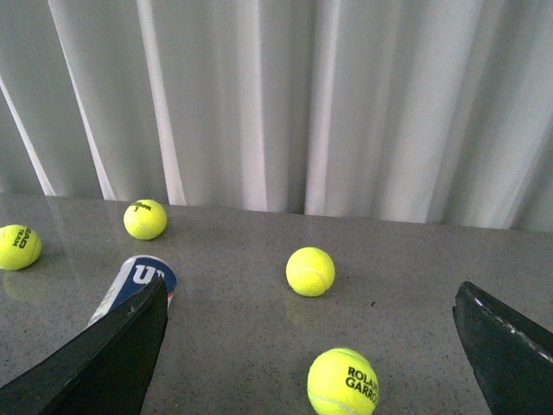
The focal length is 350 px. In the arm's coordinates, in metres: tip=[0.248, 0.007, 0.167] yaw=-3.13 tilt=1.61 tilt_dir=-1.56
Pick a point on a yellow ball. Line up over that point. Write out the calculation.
Yellow ball: at (342, 382)
Spot straight below the gripper: below the picture
Gap right in the picture ≈ 0.044 m
Gap up in the picture ≈ 0.121 m
Picture right, in the arm's axes = (cos(yaw), sin(yaw)) = (cos(-3.13), sin(-3.13)) = (-1.000, -0.012)
Picture up, in the arm's axes = (-sin(yaw), cos(yaw)) = (0.012, -1.000)
Move = gap right · picture right + gap up · picture up = 0.044 · (-1.000, -0.012) + 0.121 · (0.012, -1.000) = (-0.043, -0.122) m
New position = tip + move = (0.248, 0.007) + (-0.043, -0.122) = (0.205, -0.115) m
Length of the move = √((-0.043)² + (-0.122)²) = 0.129 m
Lined up to begin with (within 0.02 m)? 0.129 ≥ 0.02, so no
